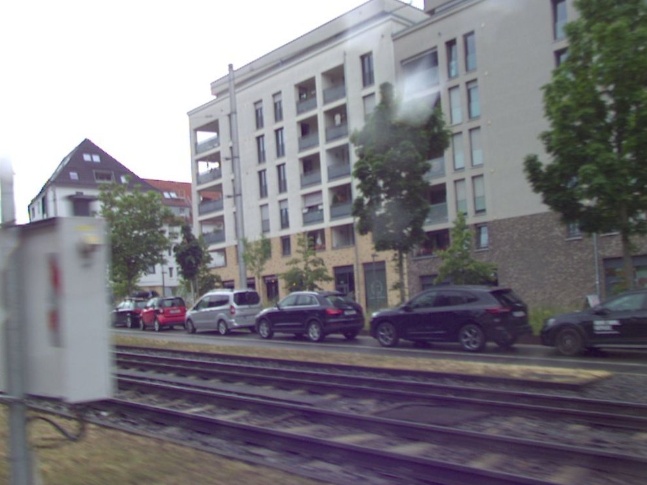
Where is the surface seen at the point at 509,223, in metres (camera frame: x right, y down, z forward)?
(10.79, -0.99, 40.18)

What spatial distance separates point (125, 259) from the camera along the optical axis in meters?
38.1

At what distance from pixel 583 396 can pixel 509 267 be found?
31.5m

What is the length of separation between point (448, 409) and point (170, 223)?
34.3m

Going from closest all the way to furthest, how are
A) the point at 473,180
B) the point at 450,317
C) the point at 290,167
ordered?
1. the point at 450,317
2. the point at 473,180
3. the point at 290,167

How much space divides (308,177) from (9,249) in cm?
5525

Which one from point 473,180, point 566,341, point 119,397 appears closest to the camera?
point 119,397

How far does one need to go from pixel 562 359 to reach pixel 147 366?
32.0ft

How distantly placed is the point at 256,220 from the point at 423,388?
46.0 metres

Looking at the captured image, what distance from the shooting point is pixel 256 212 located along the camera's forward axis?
55.9 metres

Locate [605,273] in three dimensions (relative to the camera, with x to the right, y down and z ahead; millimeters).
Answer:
(14734, 1635, 36419)

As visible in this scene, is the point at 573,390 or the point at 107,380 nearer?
the point at 573,390

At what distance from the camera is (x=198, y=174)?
63.1 metres

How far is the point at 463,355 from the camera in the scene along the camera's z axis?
56.7 feet

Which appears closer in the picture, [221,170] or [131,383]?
[131,383]

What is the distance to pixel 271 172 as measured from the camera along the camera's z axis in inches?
2157

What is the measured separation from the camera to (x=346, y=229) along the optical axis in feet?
160

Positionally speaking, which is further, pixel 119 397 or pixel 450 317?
pixel 450 317

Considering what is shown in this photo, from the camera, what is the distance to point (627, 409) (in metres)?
8.24

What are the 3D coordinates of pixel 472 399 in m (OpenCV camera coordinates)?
(2.10, 2.18, 9.47)

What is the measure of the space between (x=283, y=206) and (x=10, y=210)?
50611 millimetres

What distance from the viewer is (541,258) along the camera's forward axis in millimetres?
38730

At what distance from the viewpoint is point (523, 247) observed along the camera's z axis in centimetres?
3957
